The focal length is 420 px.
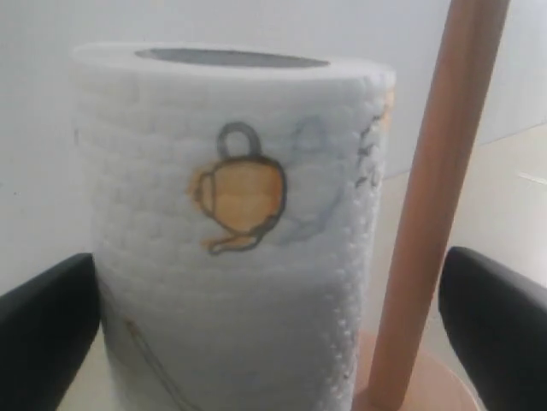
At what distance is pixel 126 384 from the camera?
4.16 inches

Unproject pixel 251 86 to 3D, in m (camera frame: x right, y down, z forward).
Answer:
(-0.004, -0.017, 0.073)

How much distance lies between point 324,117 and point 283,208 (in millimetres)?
19

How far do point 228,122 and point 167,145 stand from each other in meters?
0.01

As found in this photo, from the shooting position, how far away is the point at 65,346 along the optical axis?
4.01 inches

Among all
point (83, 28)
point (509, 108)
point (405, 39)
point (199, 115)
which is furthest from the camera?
point (509, 108)

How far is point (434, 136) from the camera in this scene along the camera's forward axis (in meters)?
0.22

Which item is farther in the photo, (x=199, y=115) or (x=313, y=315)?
(x=313, y=315)

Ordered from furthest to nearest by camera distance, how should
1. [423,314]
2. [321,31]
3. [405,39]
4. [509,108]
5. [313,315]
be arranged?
[509,108], [405,39], [321,31], [423,314], [313,315]

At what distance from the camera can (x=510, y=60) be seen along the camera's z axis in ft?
2.83

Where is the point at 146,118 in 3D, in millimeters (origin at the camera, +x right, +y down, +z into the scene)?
(-23, -12, 76)

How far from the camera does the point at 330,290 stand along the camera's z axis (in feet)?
0.32

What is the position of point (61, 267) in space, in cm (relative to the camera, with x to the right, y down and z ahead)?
(-5.0, 1.9, 10.1)

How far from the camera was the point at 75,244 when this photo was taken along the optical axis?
0.38 m

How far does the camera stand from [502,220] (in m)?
0.59

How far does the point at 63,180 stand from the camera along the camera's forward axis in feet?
1.17

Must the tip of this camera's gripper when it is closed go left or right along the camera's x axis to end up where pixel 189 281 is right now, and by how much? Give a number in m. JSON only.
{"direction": "left", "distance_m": 0.019}

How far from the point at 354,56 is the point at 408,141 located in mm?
239

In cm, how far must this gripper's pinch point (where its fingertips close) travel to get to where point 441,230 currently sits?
14.5

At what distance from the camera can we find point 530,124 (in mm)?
1094

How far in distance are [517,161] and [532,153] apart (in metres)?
0.09

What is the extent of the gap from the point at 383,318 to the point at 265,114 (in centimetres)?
22.6

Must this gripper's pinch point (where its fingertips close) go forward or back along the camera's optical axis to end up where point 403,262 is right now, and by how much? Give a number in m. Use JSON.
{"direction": "forward", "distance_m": 0.125}

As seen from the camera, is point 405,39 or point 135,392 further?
point 405,39

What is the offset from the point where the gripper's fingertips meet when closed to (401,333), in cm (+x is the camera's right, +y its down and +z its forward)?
(7.8, 5.8, 14.0)

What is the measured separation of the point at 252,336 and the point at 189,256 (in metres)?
0.02
